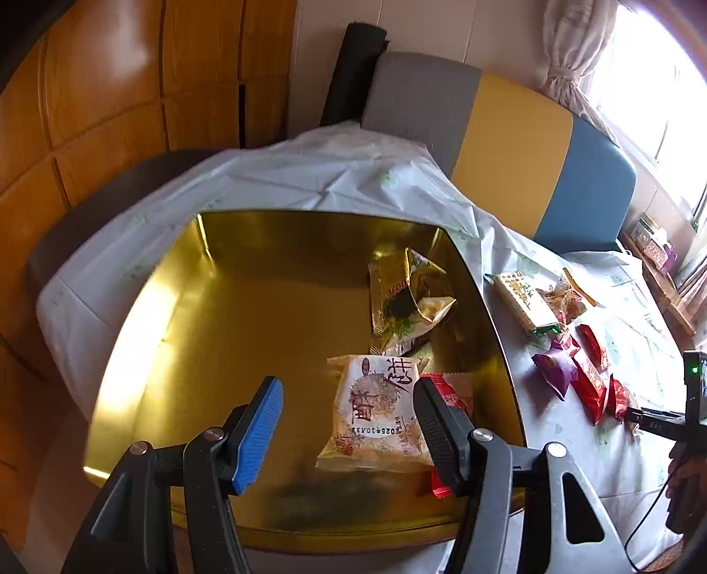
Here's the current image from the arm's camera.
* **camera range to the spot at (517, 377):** 22.0 centimetres
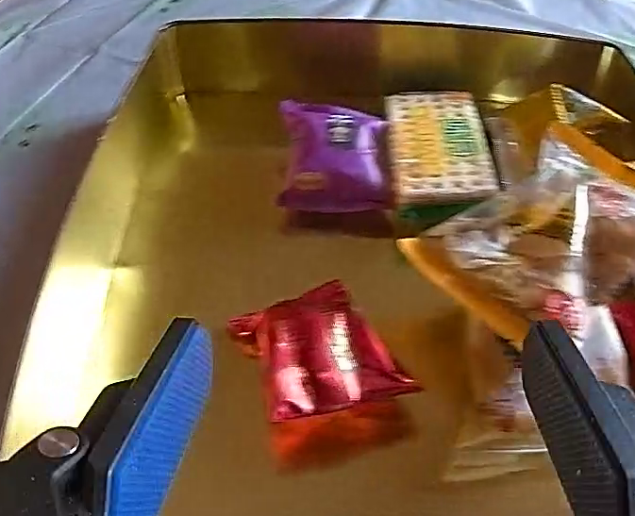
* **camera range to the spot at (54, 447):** 7.8 centimetres
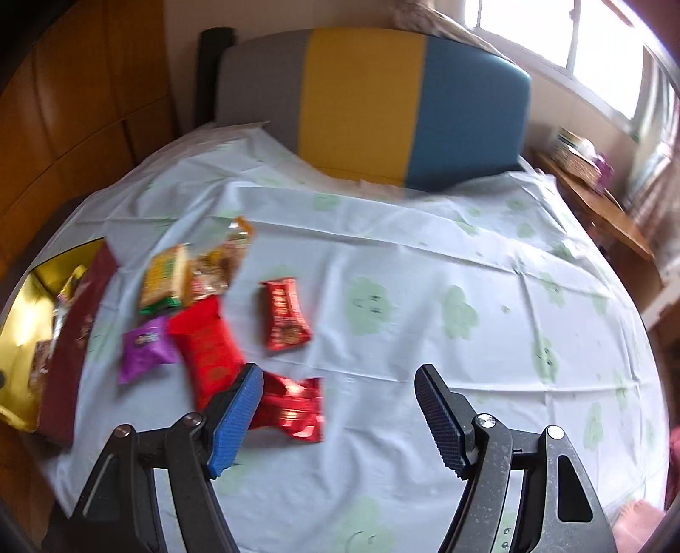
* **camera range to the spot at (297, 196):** 36.9 centimetres
